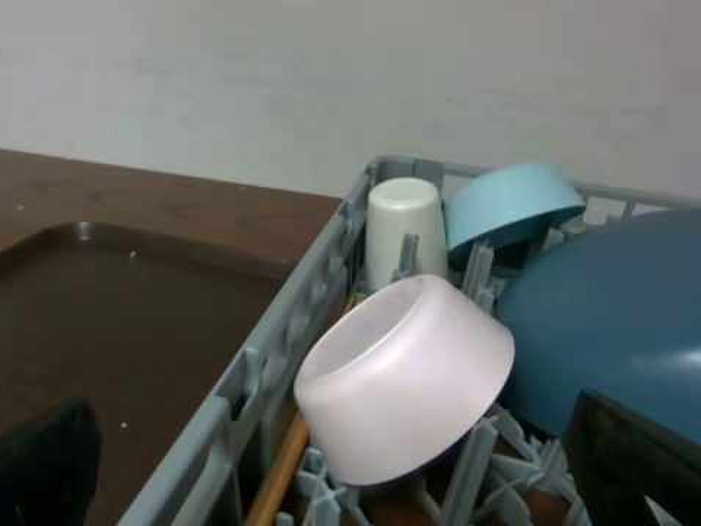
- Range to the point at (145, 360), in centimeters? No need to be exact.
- 34 centimeters.
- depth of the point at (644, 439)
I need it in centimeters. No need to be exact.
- 8 centimeters.
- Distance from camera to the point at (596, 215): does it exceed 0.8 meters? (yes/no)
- No.
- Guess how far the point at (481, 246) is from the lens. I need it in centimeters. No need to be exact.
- 38 centimeters.
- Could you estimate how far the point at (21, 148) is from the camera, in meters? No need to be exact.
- 0.71 meters.
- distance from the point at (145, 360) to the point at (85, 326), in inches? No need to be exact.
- 3 inches.
